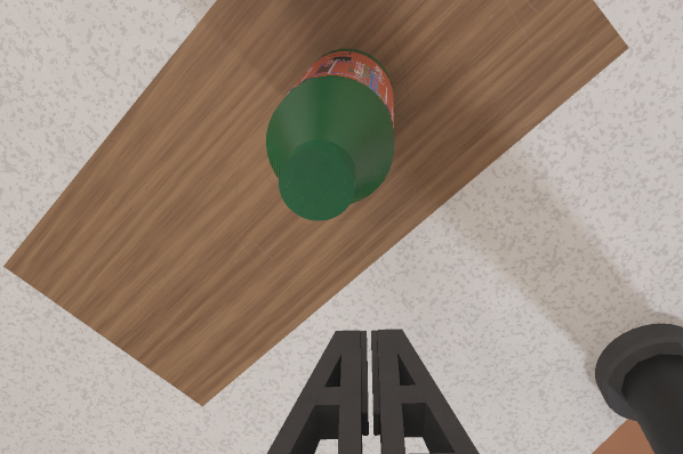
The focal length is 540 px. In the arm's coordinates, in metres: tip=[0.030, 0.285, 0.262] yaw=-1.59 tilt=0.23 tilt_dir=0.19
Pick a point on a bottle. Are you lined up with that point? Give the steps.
Bottle: at (332, 135)
Spot straight below the gripper: (382, 116)
Offset right in the image: about -0.020 m
Offset up in the image: about -0.001 m
Image right, in the arm's axes = (cos(yaw), sin(yaw)) = (cos(-1.59), sin(-1.59)) = (-0.019, -1.000)
Image up, in the arm's axes = (-sin(yaw), cos(yaw)) = (1.000, -0.019)
Move = offset right * image right + offset up * image up = -0.020 * (-0.019, -1.000) + (-0.001) * (1.000, -0.019) = (-0.001, 0.020) m
Goal = tip + move = (0.030, 0.285) + (-0.001, 0.020) = (0.029, 0.305) m
Distance to move = sqrt((-0.001)^2 + 0.020^2) = 0.02002 m
Lined up (within 0.02 m)? 0.02002 >= 0.02, so no
